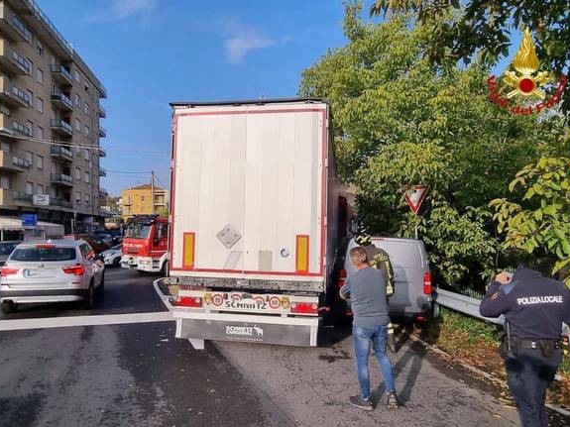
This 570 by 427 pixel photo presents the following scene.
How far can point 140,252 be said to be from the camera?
751 inches

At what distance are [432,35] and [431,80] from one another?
5.67 meters

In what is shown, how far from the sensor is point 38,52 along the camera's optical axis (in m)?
50.3

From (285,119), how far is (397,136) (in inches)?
178

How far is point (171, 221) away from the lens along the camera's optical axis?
24.0ft

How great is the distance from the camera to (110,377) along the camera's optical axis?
6.01 metres

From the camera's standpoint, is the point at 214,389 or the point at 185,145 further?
the point at 185,145

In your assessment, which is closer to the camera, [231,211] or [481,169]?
[231,211]

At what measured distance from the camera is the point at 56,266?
10386 millimetres

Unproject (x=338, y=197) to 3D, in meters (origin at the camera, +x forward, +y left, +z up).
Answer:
(11.80, -1.25, 0.37)

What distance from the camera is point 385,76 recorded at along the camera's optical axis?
11.7 meters

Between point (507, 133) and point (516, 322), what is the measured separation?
7460 mm

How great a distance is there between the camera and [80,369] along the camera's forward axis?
635 centimetres

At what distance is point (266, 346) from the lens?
25.1 ft

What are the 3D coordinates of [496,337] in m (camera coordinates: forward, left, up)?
(7.95, -3.32, -1.95)

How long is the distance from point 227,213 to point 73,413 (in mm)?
3264

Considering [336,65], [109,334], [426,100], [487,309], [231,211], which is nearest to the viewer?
[487,309]

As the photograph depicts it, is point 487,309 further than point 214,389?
No

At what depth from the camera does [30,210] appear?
4696cm

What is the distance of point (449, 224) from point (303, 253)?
467 centimetres

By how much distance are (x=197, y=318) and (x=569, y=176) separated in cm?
499

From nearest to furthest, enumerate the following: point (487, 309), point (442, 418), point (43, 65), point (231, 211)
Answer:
point (487, 309) < point (442, 418) < point (231, 211) < point (43, 65)

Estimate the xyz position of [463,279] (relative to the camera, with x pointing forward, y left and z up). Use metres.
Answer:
(12.49, -4.40, -1.64)
